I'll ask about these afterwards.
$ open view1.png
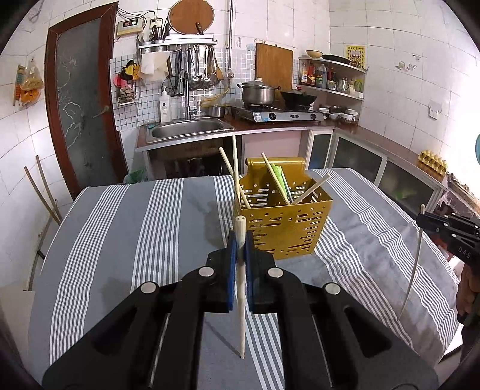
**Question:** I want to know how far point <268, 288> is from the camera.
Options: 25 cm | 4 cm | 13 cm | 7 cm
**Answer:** 7 cm

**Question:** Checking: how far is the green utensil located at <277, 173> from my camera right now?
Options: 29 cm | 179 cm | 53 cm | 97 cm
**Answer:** 29 cm

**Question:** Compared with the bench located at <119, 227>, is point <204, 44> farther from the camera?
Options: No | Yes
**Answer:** Yes

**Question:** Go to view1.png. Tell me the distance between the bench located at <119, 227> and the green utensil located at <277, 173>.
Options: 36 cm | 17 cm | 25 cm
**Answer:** 36 cm

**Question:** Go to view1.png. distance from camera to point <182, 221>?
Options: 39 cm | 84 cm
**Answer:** 39 cm

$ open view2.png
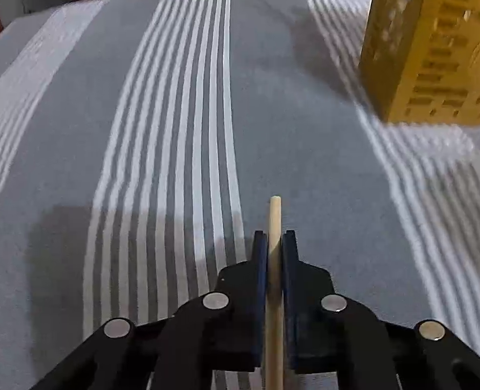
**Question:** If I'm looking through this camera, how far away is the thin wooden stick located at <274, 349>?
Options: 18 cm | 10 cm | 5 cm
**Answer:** 10 cm

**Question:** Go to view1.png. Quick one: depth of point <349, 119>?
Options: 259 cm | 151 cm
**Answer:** 151 cm

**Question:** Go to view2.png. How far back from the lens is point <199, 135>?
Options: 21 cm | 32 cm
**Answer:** 21 cm

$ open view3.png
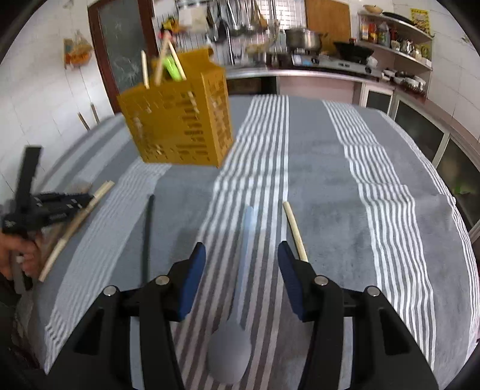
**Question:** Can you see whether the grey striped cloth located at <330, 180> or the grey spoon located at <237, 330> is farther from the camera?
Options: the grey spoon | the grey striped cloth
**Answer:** the grey striped cloth

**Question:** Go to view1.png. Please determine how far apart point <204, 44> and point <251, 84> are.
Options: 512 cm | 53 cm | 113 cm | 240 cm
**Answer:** 53 cm

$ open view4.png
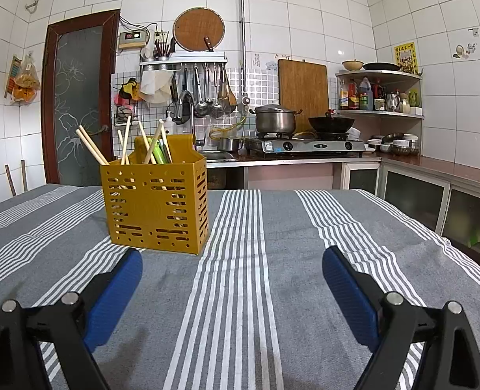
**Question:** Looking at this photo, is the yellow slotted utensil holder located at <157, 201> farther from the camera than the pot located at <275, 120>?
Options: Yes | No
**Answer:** No

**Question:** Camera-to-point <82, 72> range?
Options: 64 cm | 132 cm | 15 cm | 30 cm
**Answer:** 132 cm

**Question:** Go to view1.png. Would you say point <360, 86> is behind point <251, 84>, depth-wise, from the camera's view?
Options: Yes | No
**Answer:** Yes

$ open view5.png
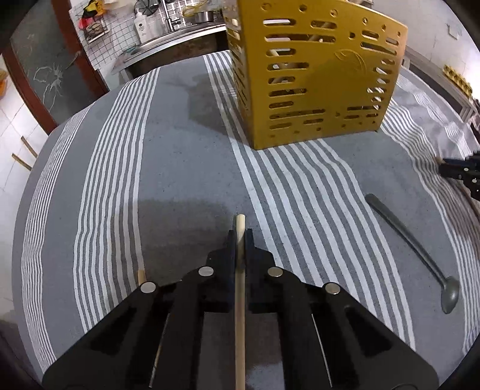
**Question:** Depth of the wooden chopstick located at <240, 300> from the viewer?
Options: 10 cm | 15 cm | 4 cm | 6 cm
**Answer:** 10 cm

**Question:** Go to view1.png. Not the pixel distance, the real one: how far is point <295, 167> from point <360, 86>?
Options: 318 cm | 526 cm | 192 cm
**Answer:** 192 cm

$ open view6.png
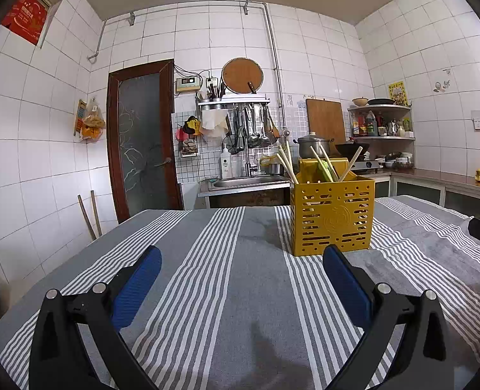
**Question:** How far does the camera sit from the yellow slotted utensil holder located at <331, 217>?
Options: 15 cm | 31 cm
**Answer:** 31 cm

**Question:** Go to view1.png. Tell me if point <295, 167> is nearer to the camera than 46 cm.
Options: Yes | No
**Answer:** Yes

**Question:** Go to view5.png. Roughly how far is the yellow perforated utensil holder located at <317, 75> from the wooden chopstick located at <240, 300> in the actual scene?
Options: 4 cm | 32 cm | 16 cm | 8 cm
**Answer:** 16 cm

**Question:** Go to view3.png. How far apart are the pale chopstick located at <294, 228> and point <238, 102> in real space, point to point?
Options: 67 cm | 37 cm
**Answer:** 37 cm

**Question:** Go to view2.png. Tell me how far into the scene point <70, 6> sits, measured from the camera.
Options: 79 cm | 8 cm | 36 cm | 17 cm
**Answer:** 36 cm

